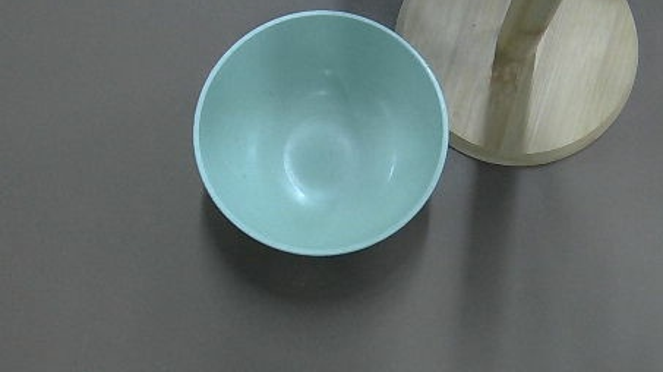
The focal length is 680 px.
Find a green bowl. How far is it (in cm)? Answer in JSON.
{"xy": [322, 117], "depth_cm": 40.0}
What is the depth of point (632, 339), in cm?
39.5
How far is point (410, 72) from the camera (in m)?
0.37
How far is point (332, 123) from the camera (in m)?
0.40
